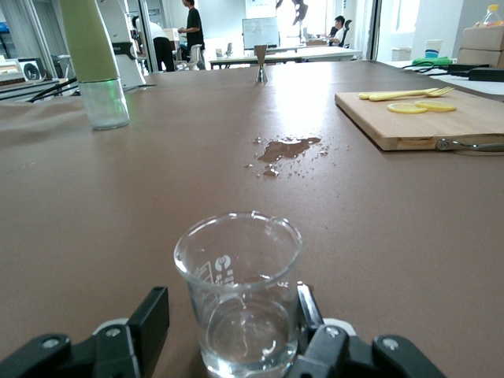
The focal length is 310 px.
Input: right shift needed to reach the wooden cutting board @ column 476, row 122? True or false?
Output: True
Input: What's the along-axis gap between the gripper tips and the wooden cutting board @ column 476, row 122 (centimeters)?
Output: 24 centimeters
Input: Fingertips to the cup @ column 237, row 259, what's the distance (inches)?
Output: 1 inch
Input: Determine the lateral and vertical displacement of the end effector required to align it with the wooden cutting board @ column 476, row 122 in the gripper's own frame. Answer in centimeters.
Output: 30 centimeters right and 12 centimeters up
